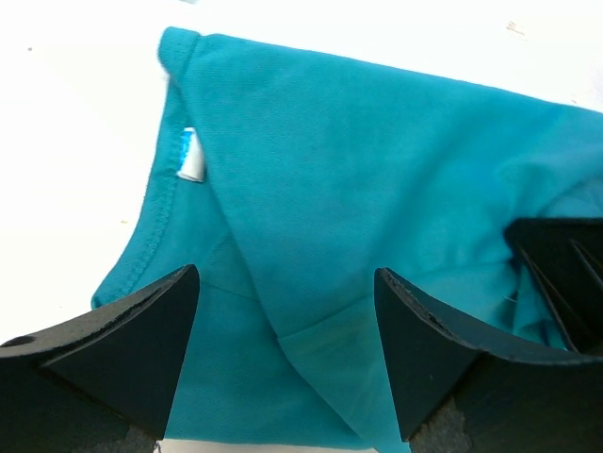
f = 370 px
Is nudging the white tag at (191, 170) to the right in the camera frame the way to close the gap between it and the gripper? yes
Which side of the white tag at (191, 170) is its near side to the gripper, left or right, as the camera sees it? right
